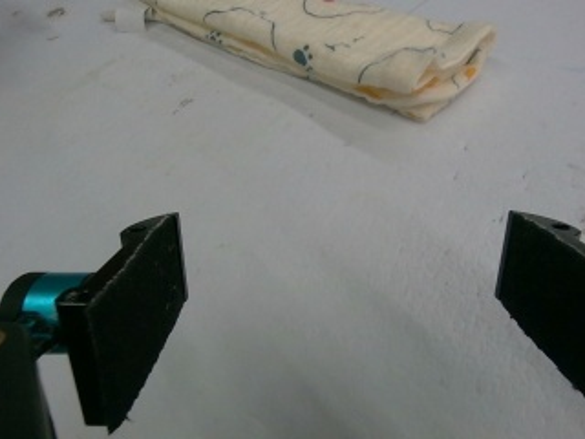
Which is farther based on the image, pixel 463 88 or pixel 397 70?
pixel 463 88

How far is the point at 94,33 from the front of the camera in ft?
1.099

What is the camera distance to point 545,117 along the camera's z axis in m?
0.186

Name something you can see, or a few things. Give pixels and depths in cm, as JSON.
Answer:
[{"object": "cloth", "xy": [342, 46], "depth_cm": 20.6}]

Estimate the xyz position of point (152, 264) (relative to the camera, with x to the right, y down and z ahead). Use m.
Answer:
(-0.030, 0.010, 0.086)

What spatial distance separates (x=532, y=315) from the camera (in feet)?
0.284

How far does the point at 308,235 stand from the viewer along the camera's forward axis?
170mm

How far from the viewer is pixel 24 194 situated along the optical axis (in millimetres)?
222

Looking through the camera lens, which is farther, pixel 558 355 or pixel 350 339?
pixel 350 339

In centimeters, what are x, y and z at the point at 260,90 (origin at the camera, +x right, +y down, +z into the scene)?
(-1.9, -7.8, 24.1)

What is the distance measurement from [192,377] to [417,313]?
83mm

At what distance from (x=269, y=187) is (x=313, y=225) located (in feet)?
0.108

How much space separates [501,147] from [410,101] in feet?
0.154

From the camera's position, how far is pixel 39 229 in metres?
0.203

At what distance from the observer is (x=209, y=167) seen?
207 millimetres

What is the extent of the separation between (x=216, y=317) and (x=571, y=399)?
4.72 inches

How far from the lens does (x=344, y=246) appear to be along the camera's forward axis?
0.163 meters

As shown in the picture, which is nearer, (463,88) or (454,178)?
(454,178)
